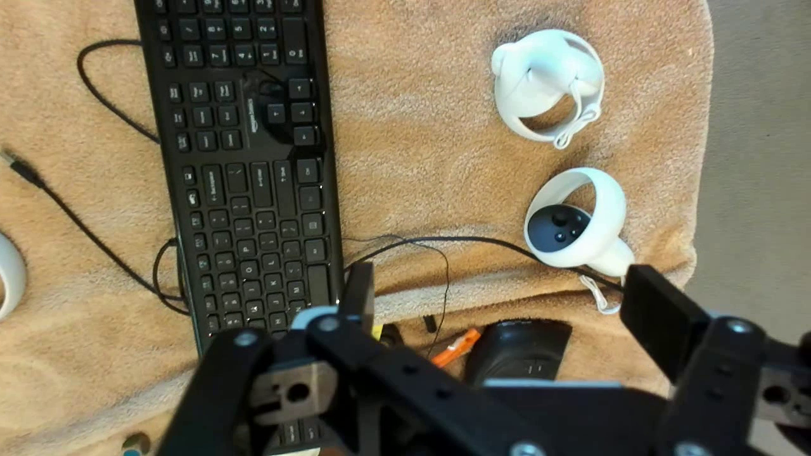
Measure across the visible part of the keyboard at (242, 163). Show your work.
Physical span ≈ 13.7 cm
Endpoints: (167, 177), (333, 147)
Apparent span = √((333 − 167)² + (177 − 147)²) = 169 px
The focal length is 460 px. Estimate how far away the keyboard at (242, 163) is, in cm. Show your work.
Depth = focal length × physical span ÷ apparent span = 460 × 13.7 ÷ 169 = 37.3 cm
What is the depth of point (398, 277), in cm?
46.0
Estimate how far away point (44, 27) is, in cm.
35.9
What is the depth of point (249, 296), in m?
0.416
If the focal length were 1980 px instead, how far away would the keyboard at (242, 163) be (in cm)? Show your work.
Depth = focal length × physical span ÷ apparent span = 1980 × 13.7 ÷ 169 = 160.5 cm
